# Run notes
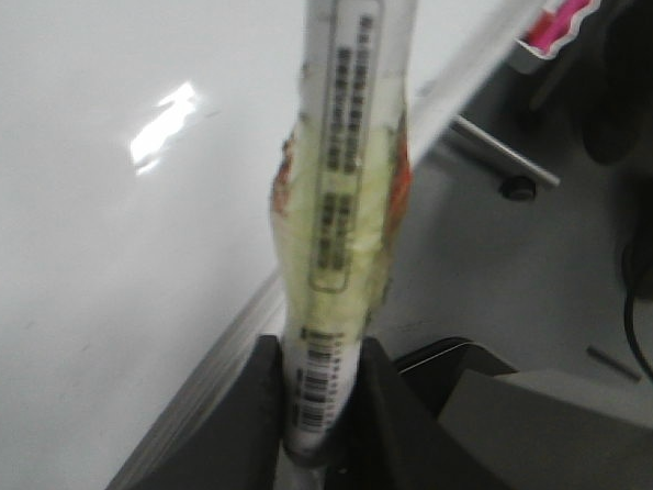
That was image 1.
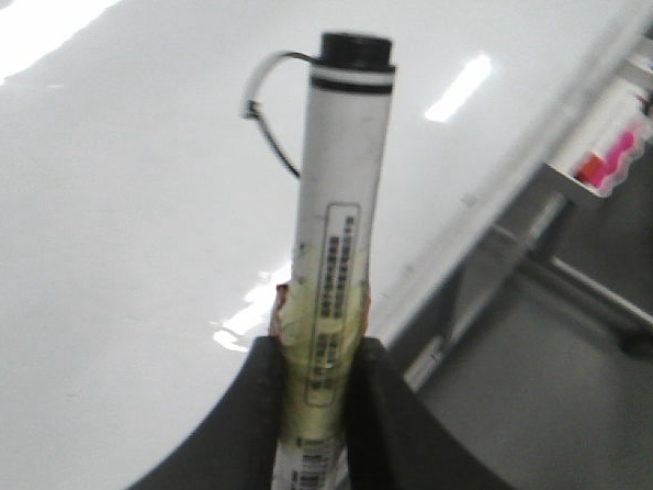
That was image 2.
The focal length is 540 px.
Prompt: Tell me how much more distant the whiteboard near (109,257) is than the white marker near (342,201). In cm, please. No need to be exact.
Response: 16 cm

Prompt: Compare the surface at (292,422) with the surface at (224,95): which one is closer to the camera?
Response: the surface at (292,422)

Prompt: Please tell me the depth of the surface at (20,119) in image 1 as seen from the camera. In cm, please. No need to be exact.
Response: 14 cm

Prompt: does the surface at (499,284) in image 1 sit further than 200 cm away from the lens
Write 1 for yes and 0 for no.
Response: 0

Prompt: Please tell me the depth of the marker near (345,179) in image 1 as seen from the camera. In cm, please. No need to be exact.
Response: 8 cm

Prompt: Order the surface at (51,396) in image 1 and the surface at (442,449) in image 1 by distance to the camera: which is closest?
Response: the surface at (442,449) in image 1

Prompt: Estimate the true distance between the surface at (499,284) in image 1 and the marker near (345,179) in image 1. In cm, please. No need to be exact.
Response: 115 cm

